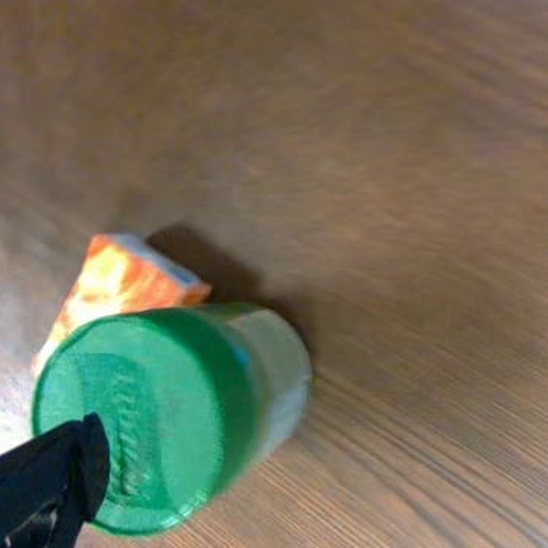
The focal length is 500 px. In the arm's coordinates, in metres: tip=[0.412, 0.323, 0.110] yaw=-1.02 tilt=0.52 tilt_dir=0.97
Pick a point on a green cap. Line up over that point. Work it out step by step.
Green cap: pixel (149, 367)
Spot straight below the gripper: (408, 367)
Error right in the picture ≈ -0.066 m
Error up in the picture ≈ 0.010 m
Picture right, in the arm's axes = (cos(yaw), sin(yaw)) = (cos(-1.02), sin(-1.02)) = (0.523, -0.852)
Picture up, in the arm's axes = (-sin(yaw), cos(yaw)) = (0.852, 0.523)
Move = error right · picture right + error up · picture up = -0.066 · (0.523, -0.852) + 0.010 · (0.852, 0.523) = (-0.026, 0.061) m
New position = tip + move = (0.412, 0.323) + (-0.026, 0.061) = (0.386, 0.384) m
Distance to move = √((-0.026)² + 0.061²) = 0.066 m
Lined up before moving (within 0.02 m)? 0.066 ≥ 0.02, so no
